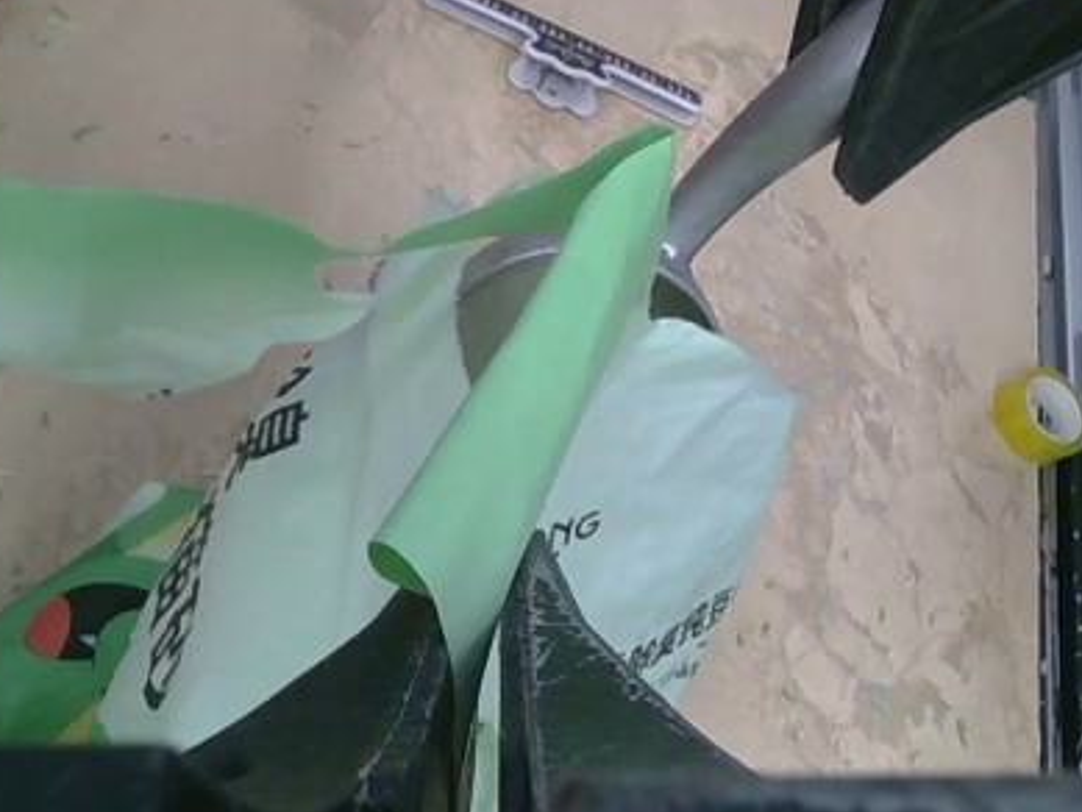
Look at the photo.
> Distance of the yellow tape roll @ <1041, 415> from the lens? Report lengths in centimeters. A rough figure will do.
56 cm
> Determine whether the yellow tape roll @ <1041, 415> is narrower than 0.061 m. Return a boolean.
True
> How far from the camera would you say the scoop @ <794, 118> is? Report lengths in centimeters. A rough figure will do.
24 cm
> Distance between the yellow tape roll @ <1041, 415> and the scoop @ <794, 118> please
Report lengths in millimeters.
387 mm
